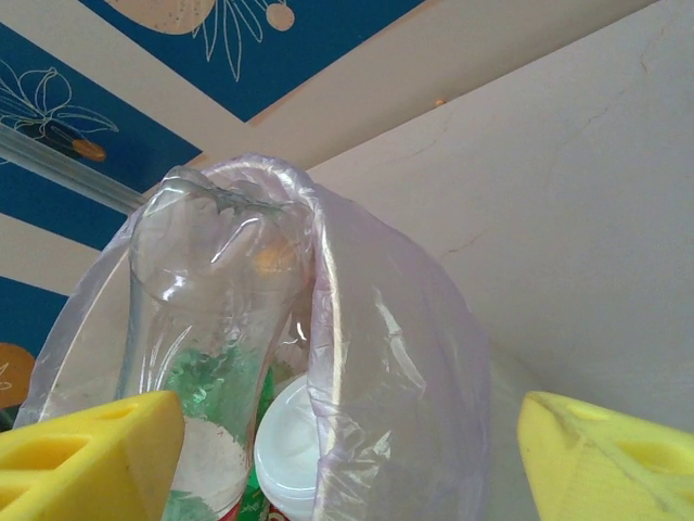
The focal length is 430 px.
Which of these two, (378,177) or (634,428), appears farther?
(378,177)

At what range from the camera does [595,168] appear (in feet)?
1.320

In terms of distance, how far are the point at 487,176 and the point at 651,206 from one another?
0.551 feet

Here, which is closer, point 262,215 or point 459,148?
point 262,215

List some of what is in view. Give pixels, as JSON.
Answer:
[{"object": "clear bottle", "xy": [201, 315]}]

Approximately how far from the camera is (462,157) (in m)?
0.521

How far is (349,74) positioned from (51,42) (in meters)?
0.421

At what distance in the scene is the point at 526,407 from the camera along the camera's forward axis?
9.1cm

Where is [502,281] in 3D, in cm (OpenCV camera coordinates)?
(15.6, 2.1, 42.2)

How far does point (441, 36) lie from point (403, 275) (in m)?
0.473

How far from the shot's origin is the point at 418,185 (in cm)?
55.3

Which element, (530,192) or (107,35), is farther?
(107,35)

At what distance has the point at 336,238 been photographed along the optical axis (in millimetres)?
137

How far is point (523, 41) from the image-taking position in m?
0.507

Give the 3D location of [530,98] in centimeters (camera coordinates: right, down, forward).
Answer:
(21.4, -18.7, 48.7)

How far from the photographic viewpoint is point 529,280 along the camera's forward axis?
0.404 m

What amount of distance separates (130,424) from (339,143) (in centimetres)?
67.4

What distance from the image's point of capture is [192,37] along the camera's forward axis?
55.8cm
